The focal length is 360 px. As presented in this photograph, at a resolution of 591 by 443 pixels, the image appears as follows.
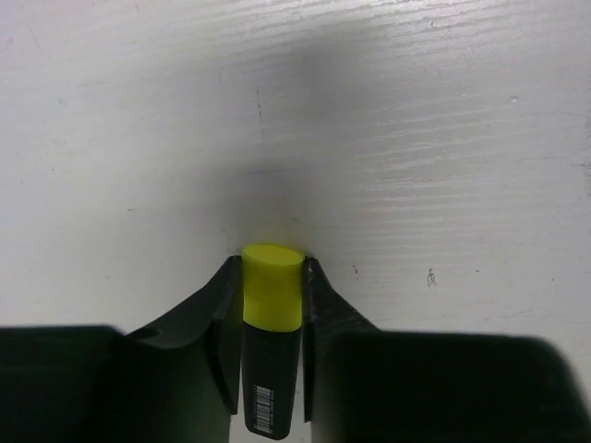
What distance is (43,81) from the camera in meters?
0.13

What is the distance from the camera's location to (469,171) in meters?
0.13

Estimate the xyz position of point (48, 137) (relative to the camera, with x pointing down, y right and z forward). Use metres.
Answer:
(-0.033, -0.091, 0.136)

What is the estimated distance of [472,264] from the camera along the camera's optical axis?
0.14 m

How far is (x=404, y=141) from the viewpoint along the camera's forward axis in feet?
0.41

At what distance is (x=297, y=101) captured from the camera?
0.401 feet

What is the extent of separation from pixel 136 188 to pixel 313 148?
71mm

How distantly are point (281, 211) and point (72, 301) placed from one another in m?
0.11

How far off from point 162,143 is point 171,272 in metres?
0.06

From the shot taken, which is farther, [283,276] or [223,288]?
[283,276]

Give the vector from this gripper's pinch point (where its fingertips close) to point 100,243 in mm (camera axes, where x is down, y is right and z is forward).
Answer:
(-9, -76, 6)

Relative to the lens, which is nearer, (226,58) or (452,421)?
(452,421)

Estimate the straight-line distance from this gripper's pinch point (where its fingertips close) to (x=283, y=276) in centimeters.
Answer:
1.6

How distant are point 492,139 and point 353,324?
0.09m

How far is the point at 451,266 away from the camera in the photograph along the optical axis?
14.5 centimetres

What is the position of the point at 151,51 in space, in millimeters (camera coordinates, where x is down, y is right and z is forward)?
(-58, -45, 119)

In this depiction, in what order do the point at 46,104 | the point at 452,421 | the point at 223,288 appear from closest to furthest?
the point at 452,421 → the point at 223,288 → the point at 46,104

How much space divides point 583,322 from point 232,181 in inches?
6.17

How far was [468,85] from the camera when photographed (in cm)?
11.5

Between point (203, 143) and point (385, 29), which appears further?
point (203, 143)

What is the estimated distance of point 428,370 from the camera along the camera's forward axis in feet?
0.10

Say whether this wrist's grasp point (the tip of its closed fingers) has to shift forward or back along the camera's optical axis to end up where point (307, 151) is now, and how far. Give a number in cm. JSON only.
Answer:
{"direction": "back", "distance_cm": 2.0}

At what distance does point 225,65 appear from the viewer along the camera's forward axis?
11.9 cm

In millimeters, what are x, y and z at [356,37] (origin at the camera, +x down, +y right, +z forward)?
(-58, 21, 112)

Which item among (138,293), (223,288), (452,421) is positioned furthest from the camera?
(138,293)

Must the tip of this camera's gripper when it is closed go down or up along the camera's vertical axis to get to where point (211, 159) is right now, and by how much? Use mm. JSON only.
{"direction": "up", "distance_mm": 41}

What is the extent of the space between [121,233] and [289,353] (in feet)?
0.28
